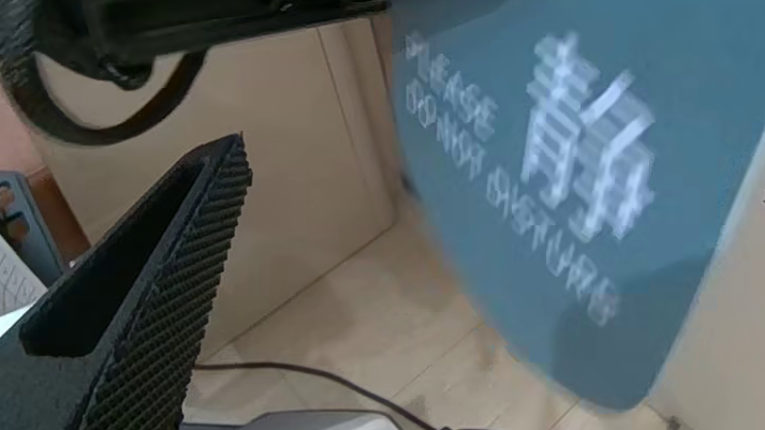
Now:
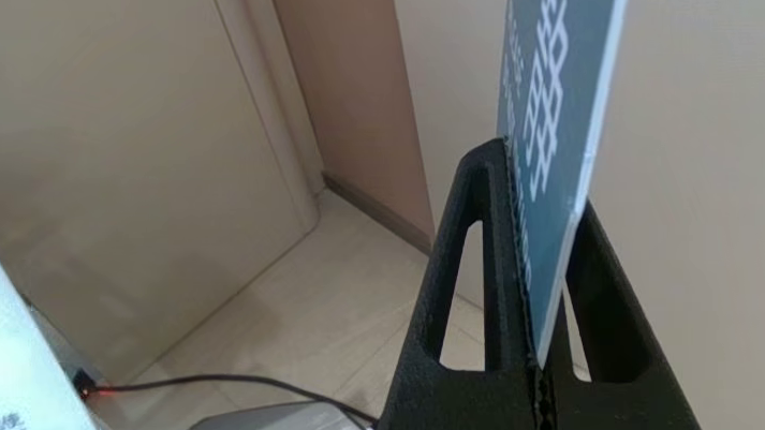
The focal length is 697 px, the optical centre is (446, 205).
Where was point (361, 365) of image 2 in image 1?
[421, 371]
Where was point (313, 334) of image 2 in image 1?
[380, 334]
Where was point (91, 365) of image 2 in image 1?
hidden
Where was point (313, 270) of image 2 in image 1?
[386, 271]
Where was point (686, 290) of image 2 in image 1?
[762, 346]
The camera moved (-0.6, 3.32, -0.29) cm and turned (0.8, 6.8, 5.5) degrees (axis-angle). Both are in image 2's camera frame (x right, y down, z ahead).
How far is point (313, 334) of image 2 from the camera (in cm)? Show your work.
In image 1: (380, 334)
Lens distortion: small
Without the rotation = (380, 334) rotated by (-0.8, -6.8, -5.5) degrees = (309, 356)
Disparity in y = 356 - 334 = 22 px
Pixels from centre = 356 - 205 = 151 px
Depth = (focal length · move down - pixels from centre · move ahead) / disparity = (697 · 3.32 - 151 · (-0.29)) / 22 = (2314.04 - (-43.79)) / 22 = 2357.83 / 22 = 107.2 cm
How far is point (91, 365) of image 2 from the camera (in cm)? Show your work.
In image 1: hidden, so can't triangulate
Depth by eye ≈ 97.8 cm
